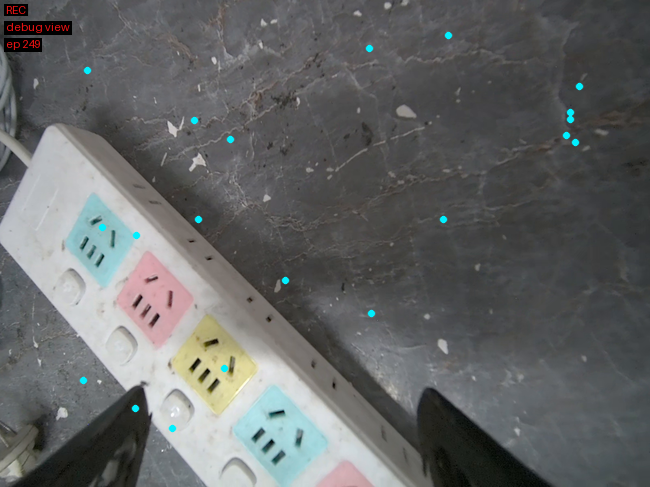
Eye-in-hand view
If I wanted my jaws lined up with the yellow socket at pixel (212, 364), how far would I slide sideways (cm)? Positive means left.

+3.5

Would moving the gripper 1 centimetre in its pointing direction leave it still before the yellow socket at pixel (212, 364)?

Yes

